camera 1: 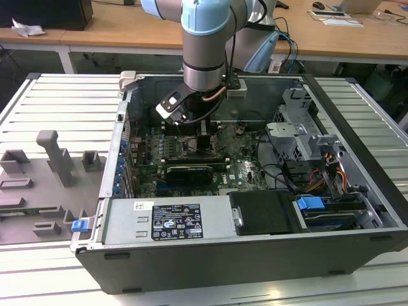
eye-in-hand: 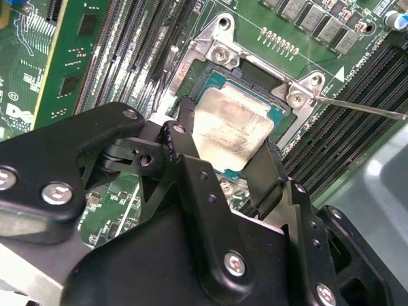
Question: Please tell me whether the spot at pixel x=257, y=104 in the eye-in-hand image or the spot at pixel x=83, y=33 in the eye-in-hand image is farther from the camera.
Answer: spot at pixel x=257, y=104 in the eye-in-hand image

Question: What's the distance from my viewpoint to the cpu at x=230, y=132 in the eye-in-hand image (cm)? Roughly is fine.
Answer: 14

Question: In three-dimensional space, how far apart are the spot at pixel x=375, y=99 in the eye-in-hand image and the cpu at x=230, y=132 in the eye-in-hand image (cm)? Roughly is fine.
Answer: 8

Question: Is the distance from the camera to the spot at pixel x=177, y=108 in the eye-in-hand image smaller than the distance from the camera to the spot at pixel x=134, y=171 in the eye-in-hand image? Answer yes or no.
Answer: no

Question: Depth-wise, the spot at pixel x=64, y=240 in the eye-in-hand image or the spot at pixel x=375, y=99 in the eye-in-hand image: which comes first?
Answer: spot at pixel x=64, y=240 in the eye-in-hand image

